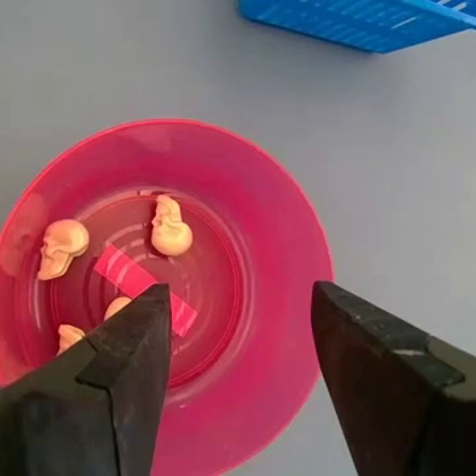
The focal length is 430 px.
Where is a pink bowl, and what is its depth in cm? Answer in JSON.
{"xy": [280, 210], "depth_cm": 16.7}
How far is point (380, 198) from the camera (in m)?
0.228
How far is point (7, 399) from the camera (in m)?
0.036
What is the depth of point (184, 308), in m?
0.182
